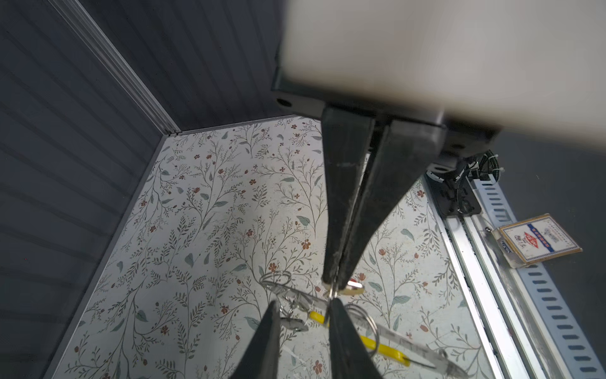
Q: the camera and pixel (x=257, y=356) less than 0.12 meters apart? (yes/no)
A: Yes.
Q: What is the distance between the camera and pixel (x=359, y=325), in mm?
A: Approximately 334 millimeters.
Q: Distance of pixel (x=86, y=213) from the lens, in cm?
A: Approximately 48.7 centimeters.
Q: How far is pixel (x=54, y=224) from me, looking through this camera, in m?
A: Approximately 0.430 meters.
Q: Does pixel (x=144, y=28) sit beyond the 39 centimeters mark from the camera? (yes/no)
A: Yes.
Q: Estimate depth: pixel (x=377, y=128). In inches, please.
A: Approximately 3.5 inches.
